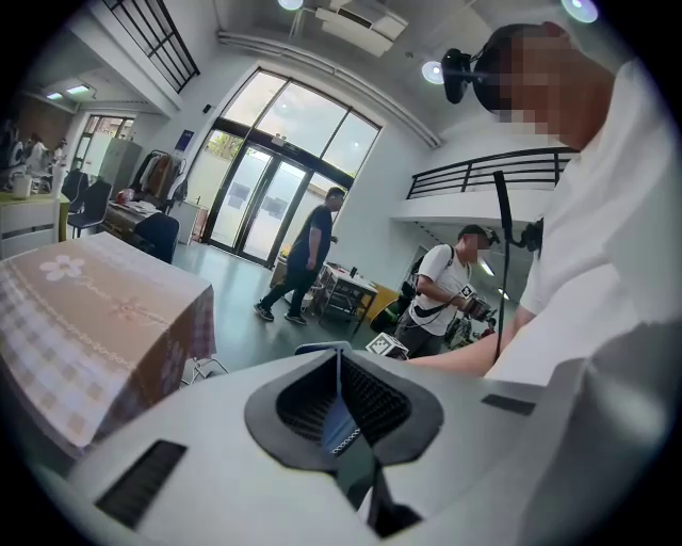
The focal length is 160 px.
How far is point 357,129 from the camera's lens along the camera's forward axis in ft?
10.559

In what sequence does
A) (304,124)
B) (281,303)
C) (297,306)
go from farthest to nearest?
(304,124) → (281,303) → (297,306)

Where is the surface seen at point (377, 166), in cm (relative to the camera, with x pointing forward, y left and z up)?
(340.6, -89.2, 250.6)

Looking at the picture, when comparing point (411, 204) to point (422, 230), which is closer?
point (411, 204)

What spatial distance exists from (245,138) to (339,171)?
2.254 metres

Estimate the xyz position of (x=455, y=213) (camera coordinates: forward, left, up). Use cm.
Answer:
(213.7, -180.6, 90.9)

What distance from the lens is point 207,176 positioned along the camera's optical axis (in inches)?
102.96

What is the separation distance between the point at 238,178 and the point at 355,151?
2.776 meters

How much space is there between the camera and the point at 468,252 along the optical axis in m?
1.013

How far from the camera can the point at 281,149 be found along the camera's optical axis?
9.589 ft

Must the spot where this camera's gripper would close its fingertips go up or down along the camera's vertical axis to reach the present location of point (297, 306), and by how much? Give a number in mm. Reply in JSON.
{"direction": "down", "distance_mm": 407}

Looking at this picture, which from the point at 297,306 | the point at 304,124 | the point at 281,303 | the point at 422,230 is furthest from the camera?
the point at 422,230

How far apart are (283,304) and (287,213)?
6.783 ft

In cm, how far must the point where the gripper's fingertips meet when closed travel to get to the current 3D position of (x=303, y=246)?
162.9

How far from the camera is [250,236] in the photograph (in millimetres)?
3305

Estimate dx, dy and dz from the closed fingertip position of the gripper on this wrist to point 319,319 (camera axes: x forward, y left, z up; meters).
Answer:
(2.323, 0.338, -0.689)

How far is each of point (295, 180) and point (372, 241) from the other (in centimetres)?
227.7

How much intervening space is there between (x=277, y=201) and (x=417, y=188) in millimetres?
3292

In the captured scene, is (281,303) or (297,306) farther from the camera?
(281,303)

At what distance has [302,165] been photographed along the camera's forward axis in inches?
124.80

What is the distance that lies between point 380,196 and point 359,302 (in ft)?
8.348

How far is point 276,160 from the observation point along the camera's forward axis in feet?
9.879

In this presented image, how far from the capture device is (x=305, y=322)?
2.146 metres

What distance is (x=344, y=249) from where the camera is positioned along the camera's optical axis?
12.180 ft

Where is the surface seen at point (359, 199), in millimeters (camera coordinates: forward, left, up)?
(3521, -444, 1656)

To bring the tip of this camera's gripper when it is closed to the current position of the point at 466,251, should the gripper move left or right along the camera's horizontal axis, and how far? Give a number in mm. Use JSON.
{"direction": "right", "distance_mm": 930}

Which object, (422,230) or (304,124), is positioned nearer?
(304,124)
